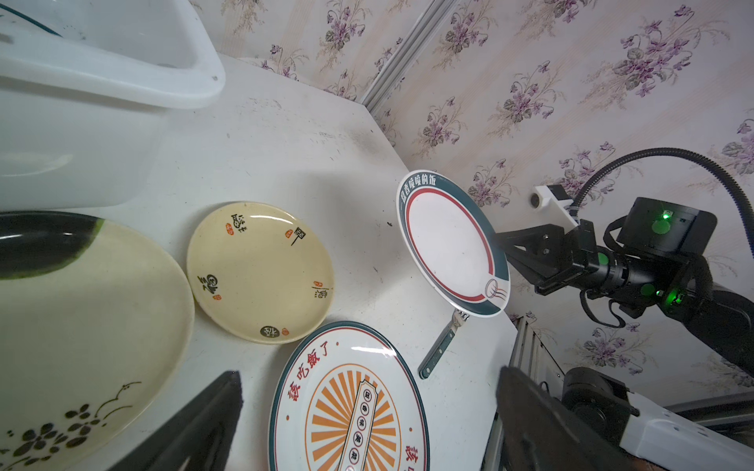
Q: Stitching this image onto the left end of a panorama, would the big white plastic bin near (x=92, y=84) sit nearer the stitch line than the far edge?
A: no
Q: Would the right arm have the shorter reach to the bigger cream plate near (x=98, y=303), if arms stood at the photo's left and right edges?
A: no
